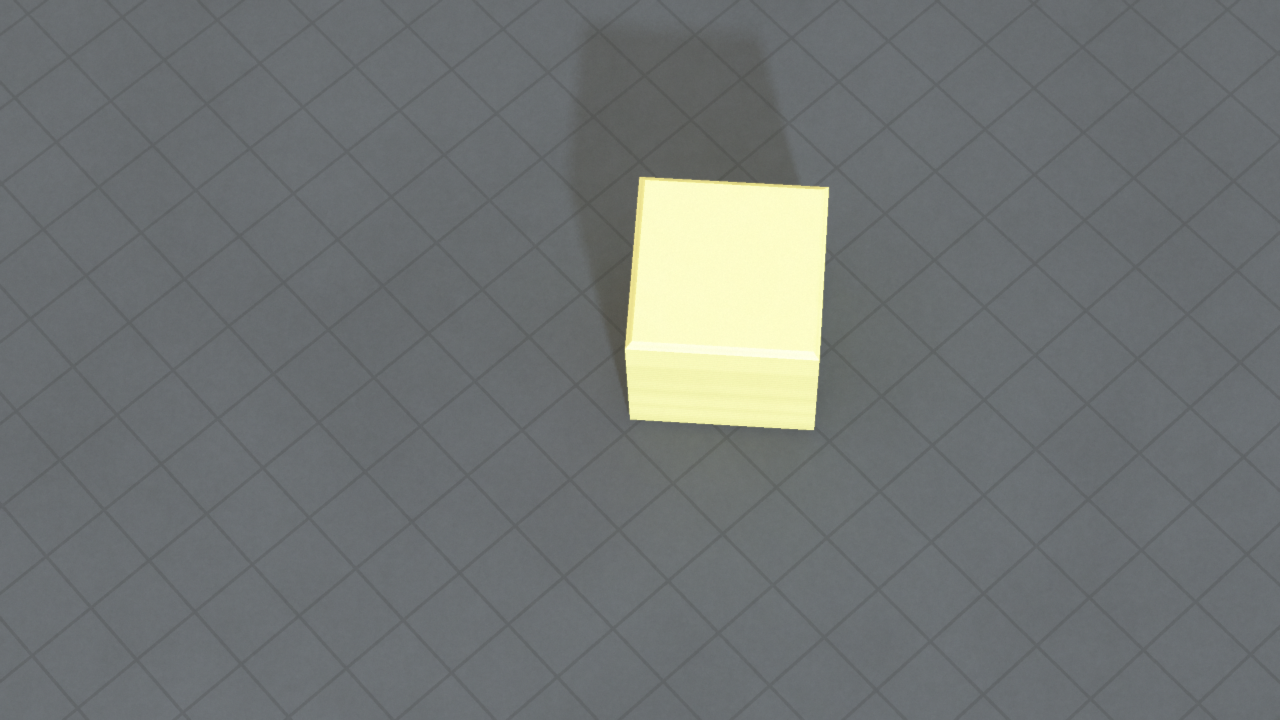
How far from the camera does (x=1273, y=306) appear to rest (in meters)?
0.435

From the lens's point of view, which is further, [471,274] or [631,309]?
[471,274]

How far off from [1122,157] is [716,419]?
0.252 ft

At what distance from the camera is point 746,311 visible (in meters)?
0.407

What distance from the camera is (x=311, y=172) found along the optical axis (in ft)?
1.470

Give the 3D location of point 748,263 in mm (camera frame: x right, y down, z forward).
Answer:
(15, -14, 410)

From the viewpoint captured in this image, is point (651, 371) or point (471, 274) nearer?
point (651, 371)

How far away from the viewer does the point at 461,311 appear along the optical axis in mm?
438

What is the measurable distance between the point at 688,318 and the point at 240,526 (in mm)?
74

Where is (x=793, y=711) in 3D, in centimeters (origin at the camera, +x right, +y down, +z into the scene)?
(2.2, 5.0, 41.1)

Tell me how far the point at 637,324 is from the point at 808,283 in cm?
2.5

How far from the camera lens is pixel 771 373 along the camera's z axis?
16.13 inches

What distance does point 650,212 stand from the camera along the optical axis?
0.413 m

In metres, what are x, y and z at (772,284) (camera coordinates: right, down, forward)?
(0.019, -0.011, 0.408)

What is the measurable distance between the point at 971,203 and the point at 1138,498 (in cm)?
5.3

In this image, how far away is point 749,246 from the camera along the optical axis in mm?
411

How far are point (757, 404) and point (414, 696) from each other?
0.212 feet

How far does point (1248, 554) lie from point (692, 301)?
0.089 m

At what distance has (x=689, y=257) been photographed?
0.410 meters

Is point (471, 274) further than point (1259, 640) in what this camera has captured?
Yes

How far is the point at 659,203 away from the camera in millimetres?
414
